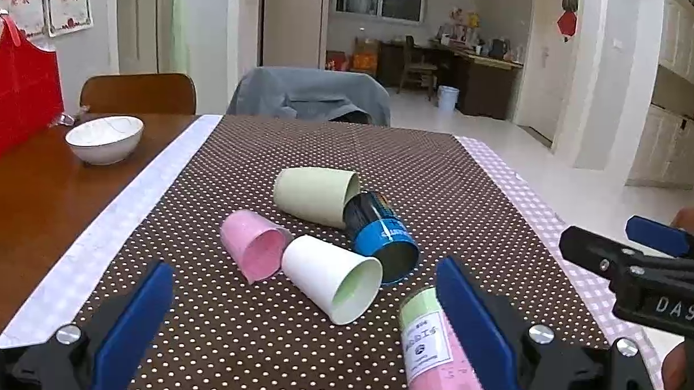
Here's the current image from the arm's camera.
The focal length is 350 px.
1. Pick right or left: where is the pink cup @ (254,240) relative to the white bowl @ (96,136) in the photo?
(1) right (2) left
1
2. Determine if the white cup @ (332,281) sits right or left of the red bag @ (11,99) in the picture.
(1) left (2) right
2
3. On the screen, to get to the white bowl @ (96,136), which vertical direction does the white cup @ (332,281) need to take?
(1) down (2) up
2
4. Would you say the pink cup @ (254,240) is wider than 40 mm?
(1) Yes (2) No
1
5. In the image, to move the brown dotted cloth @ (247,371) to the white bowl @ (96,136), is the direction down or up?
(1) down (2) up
2
